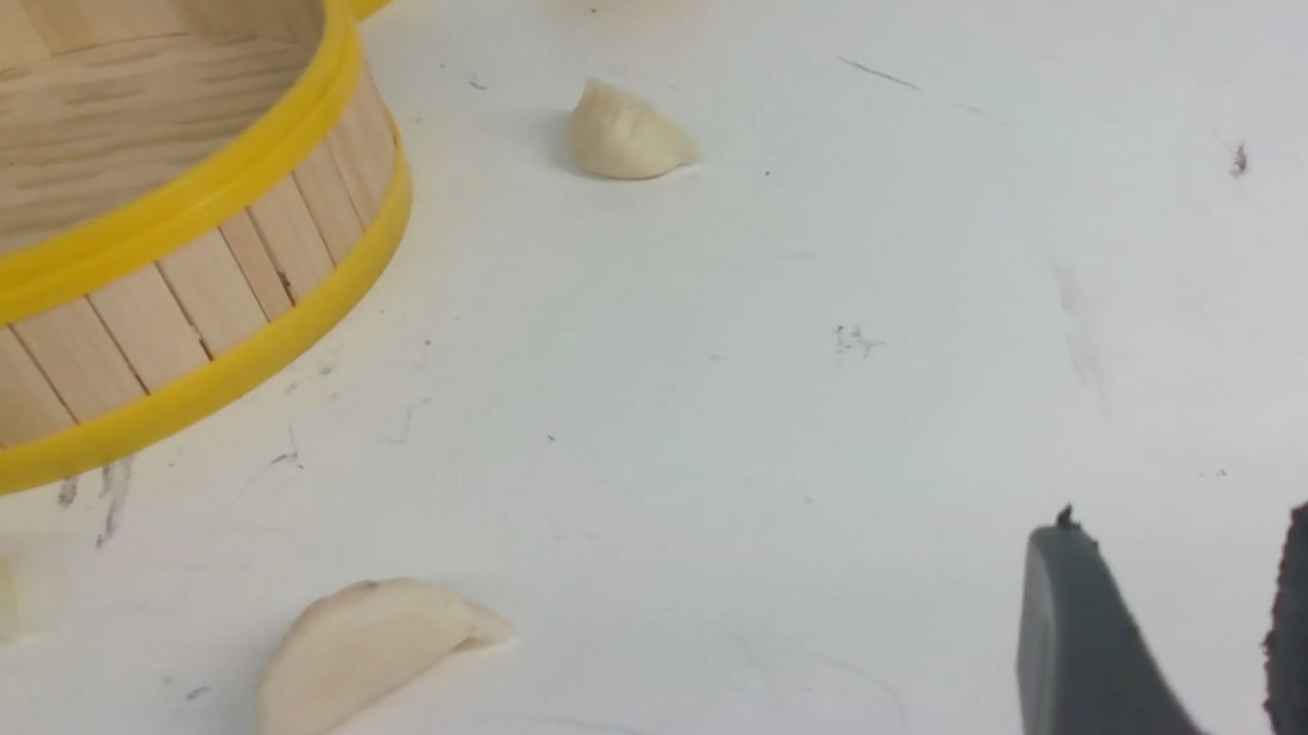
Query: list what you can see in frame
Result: round wooden container, pale folded pieces, gripper fingers, scuffed white surface
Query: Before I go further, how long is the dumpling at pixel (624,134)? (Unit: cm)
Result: 4.7 centimeters
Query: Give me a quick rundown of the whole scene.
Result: A scuffed white work surface with a round, open wooden container banded in yellow at the upper left. Pale dumpling-like pieces sit loose on the surface, one near the top and one near the bottom. Dark gripper fingers poke in at the lower right and aren't holding anything visible.
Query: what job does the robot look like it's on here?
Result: Probably picking up or sorting food pieces
